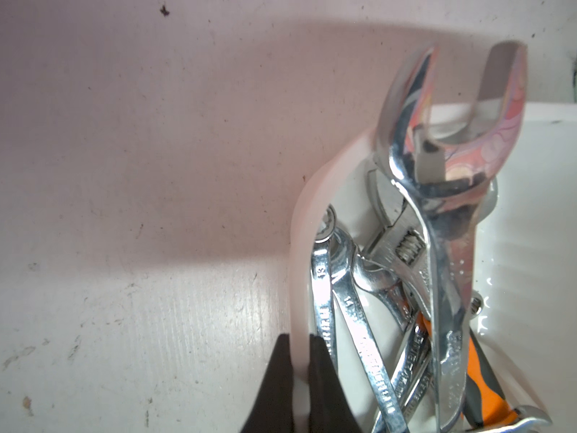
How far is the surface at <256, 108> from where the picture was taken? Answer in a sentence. The camera sees the surface at <256, 108> at a depth of 12.4cm.
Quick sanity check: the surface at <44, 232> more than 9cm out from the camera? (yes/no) Yes.
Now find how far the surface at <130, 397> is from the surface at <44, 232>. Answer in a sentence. distance from the surface at <44, 232> to the surface at <130, 397> is roughly 9.4cm
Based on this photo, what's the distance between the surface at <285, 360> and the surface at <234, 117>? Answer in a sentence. From the surface at <285, 360> to the surface at <234, 117> it is 10.4cm.
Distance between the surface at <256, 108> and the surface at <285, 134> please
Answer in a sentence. A string stretched from the surface at <256, 108> to the surface at <285, 134> would measure 1.9cm.
